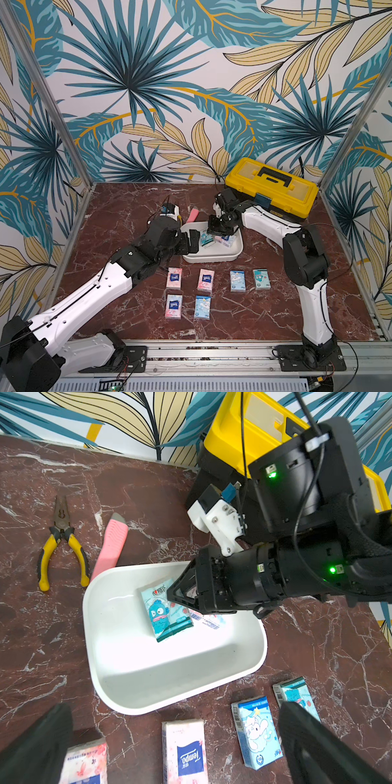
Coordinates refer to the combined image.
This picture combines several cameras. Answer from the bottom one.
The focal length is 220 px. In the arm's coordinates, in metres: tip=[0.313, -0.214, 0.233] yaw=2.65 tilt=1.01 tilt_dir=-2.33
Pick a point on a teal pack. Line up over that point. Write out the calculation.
Teal pack: at (165, 615)
Going straight down, the gripper lands at: (117, 711)
Offset right in the picture ~ 0.060 m
Offset up in the picture ~ 0.113 m
Picture right, in the arm's axes = (cos(yaw), sin(yaw)) = (cos(2.65), sin(2.65)) = (-0.882, 0.472)
Picture up, in the arm's axes = (-sin(yaw), cos(yaw)) = (-0.472, -0.882)
Move = offset right * picture right + offset up * picture up = 0.060 * (-0.882, 0.472) + 0.113 * (-0.472, -0.882) = (-0.106, -0.071) m
Goal = tip + move = (0.313, -0.214) + (-0.106, -0.071) = (0.207, -0.285) m
Length of the move = sqrt((-0.106)**2 + (-0.071)**2) = 0.128 m
Already lined up (within 0.02 m)? 0.128 >= 0.02, so no
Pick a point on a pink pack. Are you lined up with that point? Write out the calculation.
Pink pack: at (211, 624)
Going straight down, the gripper lands at: (117, 711)
Offset right in the picture ~ 0.144 m
Offset up in the picture ~ 0.116 m
Picture right, in the arm's axes = (cos(yaw), sin(yaw)) = (cos(2.65), sin(2.65)) = (-0.882, 0.472)
Picture up, in the arm's axes = (-sin(yaw), cos(yaw)) = (-0.472, -0.882)
Move = offset right * picture right + offset up * picture up = 0.144 * (-0.882, 0.472) + 0.116 * (-0.472, -0.882) = (-0.182, -0.034) m
Goal = tip + move = (0.313, -0.214) + (-0.182, -0.034) = (0.131, -0.248) m
Length of the move = sqrt((-0.182)**2 + (-0.034)**2) = 0.185 m
Lined up (within 0.02 m)? 0.185 >= 0.02, so no
